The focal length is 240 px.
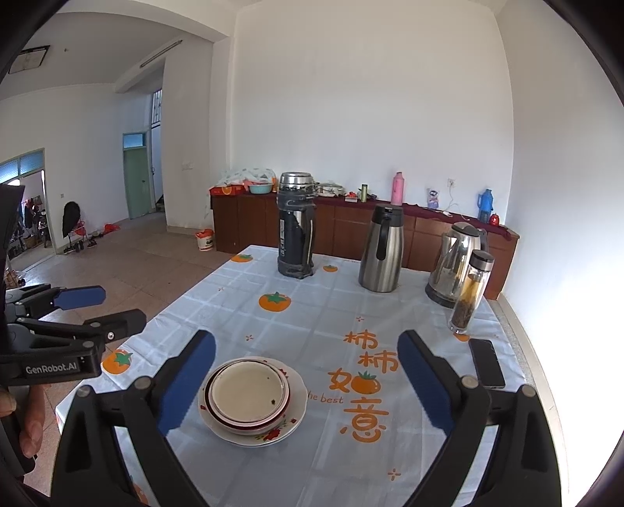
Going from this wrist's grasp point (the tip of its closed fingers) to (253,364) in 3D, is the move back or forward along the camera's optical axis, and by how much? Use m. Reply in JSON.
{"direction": "forward", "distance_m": 0.213}

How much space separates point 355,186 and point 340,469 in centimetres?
273.2

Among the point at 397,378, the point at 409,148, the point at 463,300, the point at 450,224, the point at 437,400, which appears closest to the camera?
the point at 437,400

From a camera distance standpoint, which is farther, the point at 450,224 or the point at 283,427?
the point at 450,224

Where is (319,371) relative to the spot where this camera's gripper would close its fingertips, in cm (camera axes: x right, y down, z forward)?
(2.8, 17.0, 31.3)

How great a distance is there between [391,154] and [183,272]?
2.765m

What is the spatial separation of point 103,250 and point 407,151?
4.952m

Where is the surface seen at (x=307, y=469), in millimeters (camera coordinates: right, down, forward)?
(3, 295, 255)

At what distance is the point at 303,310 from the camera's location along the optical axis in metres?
0.627

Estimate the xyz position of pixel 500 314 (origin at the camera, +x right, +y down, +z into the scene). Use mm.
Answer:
(2040, 493, 1840)

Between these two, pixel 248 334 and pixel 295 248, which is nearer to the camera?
pixel 248 334

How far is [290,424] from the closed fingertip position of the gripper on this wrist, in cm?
25.7

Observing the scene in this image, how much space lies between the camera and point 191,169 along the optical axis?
3.275 metres

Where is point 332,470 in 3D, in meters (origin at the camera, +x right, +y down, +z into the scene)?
(0.040, 0.297, 0.253)

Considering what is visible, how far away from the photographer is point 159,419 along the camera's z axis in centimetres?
6.1

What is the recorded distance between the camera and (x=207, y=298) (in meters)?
0.657

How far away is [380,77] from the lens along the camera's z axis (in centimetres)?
201.1

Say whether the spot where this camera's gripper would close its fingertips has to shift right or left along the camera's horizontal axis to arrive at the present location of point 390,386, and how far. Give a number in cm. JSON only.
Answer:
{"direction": "right", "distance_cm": 16.4}

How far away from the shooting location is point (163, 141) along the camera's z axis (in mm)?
3292

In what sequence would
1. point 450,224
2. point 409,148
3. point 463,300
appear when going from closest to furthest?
point 463,300
point 450,224
point 409,148

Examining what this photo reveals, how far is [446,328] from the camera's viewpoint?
1.796ft

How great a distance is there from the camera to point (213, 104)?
269.5 cm

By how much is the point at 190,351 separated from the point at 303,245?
661 millimetres

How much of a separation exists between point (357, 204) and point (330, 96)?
1419 millimetres

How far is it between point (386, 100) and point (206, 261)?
9.645 feet

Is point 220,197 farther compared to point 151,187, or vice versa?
point 151,187

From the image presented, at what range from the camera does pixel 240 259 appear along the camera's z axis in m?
0.912
